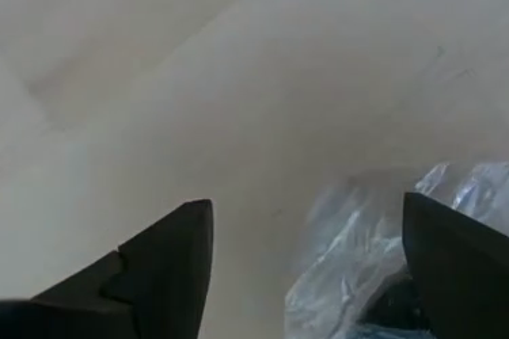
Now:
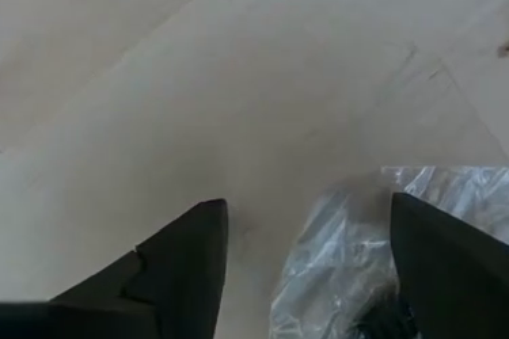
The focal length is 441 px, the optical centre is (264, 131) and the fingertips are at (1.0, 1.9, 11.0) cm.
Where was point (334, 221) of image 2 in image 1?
[342, 215]
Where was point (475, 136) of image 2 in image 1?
[493, 132]
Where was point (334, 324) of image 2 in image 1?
[345, 315]
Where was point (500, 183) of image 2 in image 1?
out of view
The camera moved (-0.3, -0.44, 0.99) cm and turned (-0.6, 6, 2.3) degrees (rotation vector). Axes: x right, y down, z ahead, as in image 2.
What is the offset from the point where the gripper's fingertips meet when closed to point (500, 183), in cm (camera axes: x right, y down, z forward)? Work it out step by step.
Same point in image 1: out of view, so can't triangulate
Depth ≈ 10.8 cm
Right of the camera = (x - centre x) * depth / focal length = (500 - 264) * 10.8 / 441 = 5.8 cm
Down from the camera = (y - centre y) * depth / focal length = (183 - 131) * 10.8 / 441 = 1.3 cm
From the fingertips = (right, down, depth) - fingertips = (5.8, 1.3, 10.8) - (1.0, 1.9, 11.0) = (4.8, -0.6, -0.2) cm
Would the fingertips close on that exact spot? maybe
